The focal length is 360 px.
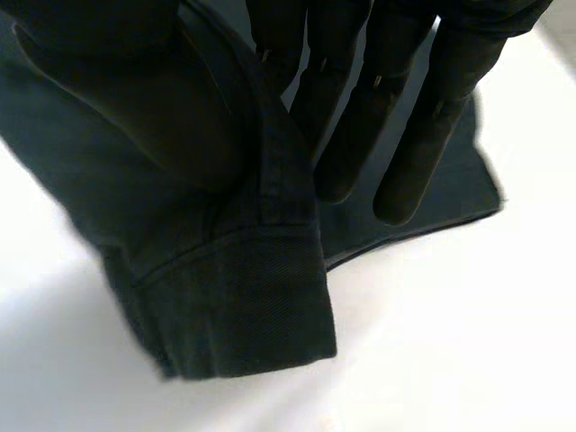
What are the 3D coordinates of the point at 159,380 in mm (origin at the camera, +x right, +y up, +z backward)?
(-60, -80, -169)

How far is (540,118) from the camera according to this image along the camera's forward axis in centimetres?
44.7

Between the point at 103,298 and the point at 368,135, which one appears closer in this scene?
the point at 368,135

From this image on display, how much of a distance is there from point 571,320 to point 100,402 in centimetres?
38.3

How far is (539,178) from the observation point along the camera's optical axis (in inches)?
15.36

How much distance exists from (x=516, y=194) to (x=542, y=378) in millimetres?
172

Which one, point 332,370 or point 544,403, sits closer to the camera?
point 332,370

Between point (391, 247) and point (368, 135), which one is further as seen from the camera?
point (391, 247)

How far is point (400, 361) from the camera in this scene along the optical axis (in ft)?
0.75

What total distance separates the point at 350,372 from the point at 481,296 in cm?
14.0

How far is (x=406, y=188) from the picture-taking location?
123mm

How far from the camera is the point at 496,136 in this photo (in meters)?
0.38

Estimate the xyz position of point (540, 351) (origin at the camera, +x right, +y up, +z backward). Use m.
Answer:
(0.210, -0.114, -0.289)

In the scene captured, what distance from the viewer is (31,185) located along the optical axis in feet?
0.57

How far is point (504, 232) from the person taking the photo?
32.7 cm

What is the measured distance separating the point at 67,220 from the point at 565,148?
0.54 meters

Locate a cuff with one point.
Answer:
(244, 305)

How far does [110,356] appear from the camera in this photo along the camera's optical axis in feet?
0.54
